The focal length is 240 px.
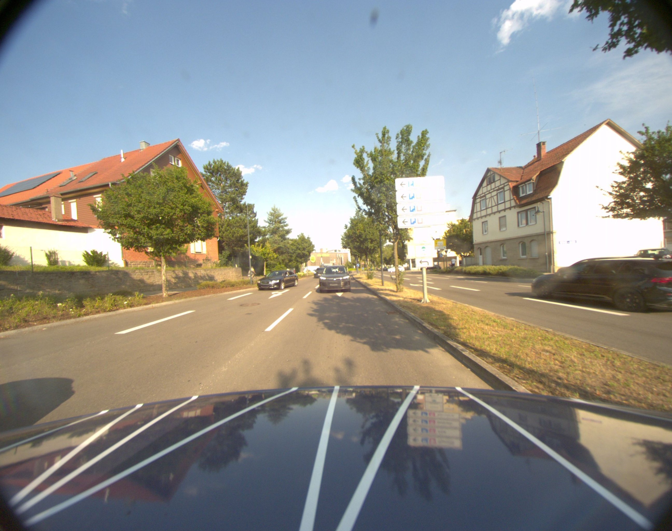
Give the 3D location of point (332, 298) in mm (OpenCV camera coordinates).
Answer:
(-251, 1571, 12279)

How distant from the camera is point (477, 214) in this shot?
97.3 ft

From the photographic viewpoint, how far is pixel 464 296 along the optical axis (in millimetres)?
11163

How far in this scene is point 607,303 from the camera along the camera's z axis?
6.97 metres

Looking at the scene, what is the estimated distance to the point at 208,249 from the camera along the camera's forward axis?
88.9 feet

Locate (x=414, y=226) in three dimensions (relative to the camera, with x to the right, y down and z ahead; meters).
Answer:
(2.65, -1.43, 8.09)

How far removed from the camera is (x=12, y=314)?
8.09 m

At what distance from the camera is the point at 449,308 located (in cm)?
772

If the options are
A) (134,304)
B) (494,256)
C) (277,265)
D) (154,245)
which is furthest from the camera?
(277,265)

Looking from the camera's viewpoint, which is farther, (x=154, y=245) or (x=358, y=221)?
(x=358, y=221)

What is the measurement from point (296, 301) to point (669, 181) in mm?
19564

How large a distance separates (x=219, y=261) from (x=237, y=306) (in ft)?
66.0

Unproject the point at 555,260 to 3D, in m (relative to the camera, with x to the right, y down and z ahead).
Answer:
(18.27, -0.66, 19.72)

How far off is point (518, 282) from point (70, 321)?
929 inches

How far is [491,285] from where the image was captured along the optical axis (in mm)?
15644

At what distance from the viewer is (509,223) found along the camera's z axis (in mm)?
24434

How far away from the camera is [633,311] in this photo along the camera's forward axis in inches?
273

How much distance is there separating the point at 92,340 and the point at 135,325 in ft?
5.24

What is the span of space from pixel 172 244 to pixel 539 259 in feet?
94.1

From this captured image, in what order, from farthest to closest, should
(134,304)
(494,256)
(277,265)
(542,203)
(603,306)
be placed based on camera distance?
(277,265) → (494,256) → (542,203) → (134,304) → (603,306)

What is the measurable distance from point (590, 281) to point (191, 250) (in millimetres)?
29220

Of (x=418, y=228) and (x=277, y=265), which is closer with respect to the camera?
(x=418, y=228)
